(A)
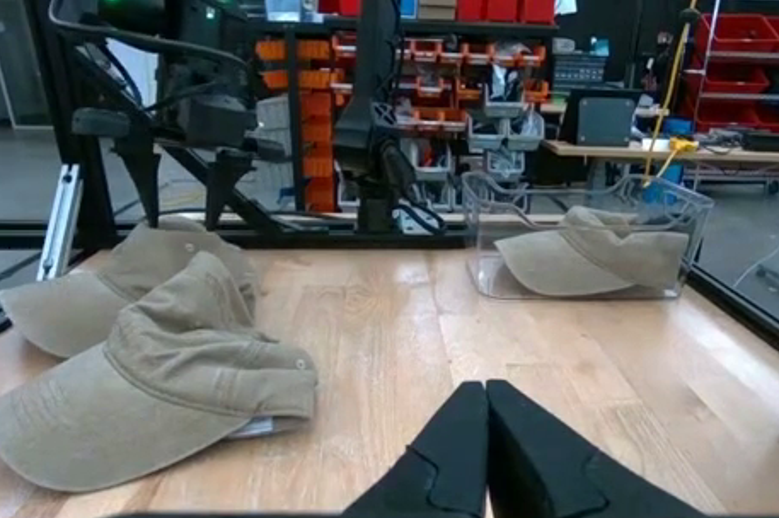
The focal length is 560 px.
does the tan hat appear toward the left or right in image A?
left
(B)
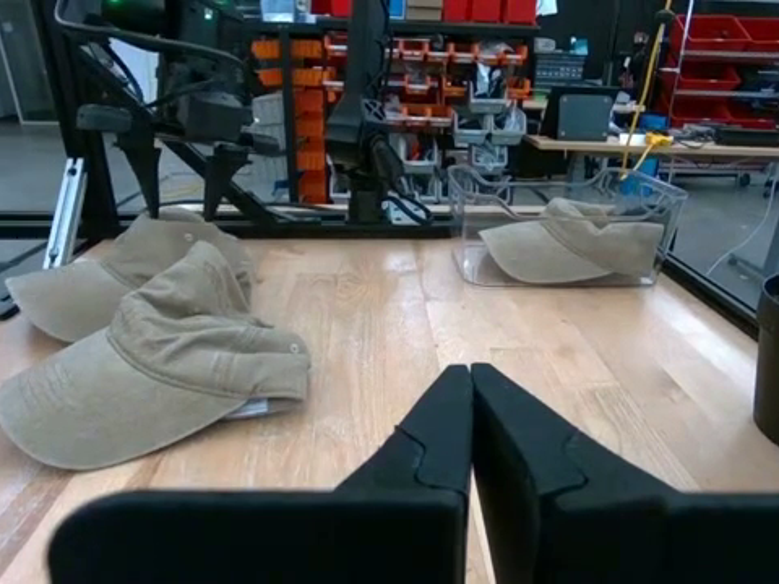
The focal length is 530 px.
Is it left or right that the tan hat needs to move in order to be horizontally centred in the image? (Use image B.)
right
